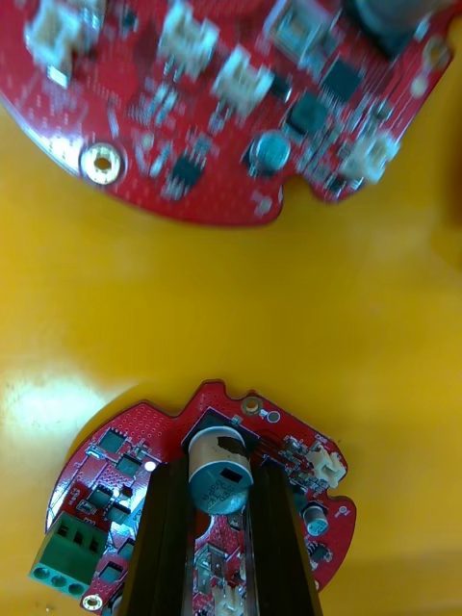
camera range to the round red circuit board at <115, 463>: 0.104 m
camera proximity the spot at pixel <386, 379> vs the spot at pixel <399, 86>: The spot at pixel <399, 86>
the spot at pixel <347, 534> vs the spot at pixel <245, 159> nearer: The spot at pixel <245, 159>
